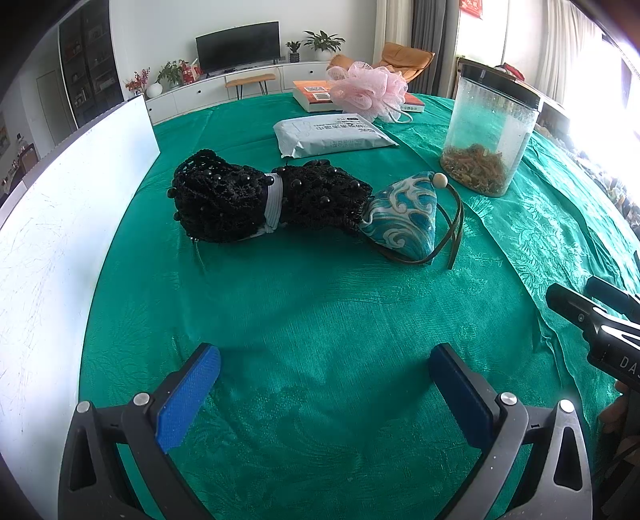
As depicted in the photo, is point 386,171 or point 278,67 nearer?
point 386,171

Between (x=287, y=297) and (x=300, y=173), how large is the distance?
7.1cm

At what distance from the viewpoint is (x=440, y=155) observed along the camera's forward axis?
239 mm

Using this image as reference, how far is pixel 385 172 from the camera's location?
207 mm

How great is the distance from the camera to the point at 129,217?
0.596 ft

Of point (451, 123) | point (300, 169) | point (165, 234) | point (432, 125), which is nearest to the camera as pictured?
point (300, 169)

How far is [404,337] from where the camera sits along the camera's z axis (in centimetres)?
11.7

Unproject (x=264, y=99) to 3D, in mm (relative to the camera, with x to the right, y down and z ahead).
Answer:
(-117, -343, 385)

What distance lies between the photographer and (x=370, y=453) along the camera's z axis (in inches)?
3.33

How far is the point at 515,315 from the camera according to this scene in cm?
12.1

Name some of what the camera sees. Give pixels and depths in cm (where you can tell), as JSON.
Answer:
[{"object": "book", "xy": [315, 95], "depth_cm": 31.2}, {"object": "pink mesh bath puff", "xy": [366, 90]}, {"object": "green tablecloth", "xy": [320, 320], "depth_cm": 12.3}, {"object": "white board", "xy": [60, 225]}, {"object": "soft white packet", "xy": [331, 133], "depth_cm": 22.5}, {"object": "blue-and-white patterned pouch", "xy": [404, 220], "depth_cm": 12.8}]

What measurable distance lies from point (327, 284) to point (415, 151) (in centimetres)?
19.9

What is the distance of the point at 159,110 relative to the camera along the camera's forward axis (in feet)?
5.884

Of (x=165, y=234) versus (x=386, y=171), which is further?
(x=386, y=171)

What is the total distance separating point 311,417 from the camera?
0.095m

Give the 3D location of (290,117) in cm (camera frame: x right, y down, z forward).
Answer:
(-4.9, -22.6, 30.3)

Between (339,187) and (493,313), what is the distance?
0.118 meters

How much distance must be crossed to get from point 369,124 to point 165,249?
252 mm
